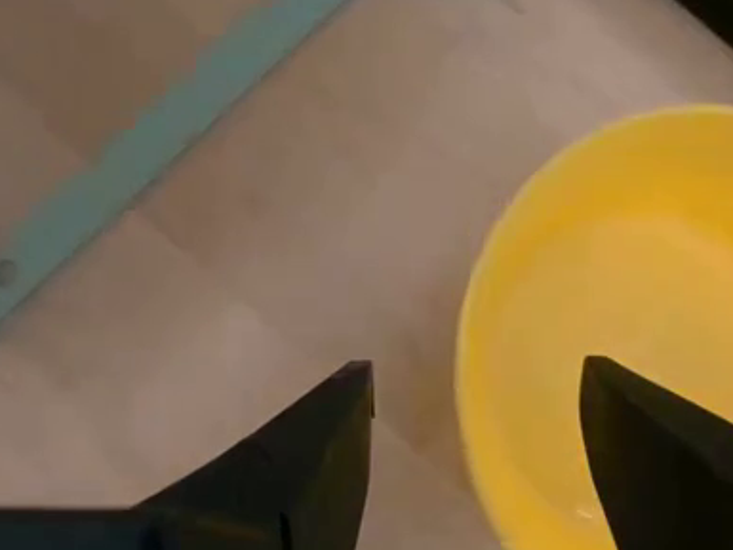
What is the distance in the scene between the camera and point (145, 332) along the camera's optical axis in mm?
161

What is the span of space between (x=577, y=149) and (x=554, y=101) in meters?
0.058

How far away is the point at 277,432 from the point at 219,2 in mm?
145

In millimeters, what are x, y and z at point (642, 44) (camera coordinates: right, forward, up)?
(85, 182, 71)

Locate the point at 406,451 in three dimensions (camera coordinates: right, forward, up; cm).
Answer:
(1.1, 15.8, -4.6)

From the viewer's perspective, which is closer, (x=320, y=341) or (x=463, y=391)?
(x=463, y=391)

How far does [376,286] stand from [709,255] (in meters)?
0.089

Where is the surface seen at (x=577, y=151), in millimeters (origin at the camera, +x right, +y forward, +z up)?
(45, 127, 26)

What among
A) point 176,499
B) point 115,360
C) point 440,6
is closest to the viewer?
point 176,499

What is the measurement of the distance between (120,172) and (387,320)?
0.081 m

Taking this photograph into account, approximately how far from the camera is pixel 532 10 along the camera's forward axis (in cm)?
18.3

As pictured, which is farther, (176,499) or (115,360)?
(115,360)

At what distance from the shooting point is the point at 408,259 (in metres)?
0.168

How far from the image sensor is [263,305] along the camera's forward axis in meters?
0.164

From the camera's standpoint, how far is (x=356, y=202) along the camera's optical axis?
17.0cm

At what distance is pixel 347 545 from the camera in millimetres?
85

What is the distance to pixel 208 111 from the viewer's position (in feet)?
0.566

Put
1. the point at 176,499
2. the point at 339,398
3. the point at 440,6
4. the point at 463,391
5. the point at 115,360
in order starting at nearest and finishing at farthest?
the point at 176,499, the point at 339,398, the point at 463,391, the point at 115,360, the point at 440,6

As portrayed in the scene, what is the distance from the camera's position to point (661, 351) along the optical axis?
0.154 meters

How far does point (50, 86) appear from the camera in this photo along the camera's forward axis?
173 millimetres

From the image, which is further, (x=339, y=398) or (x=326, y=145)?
(x=326, y=145)

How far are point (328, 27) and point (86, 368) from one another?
4.47 inches

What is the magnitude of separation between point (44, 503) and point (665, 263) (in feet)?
0.549
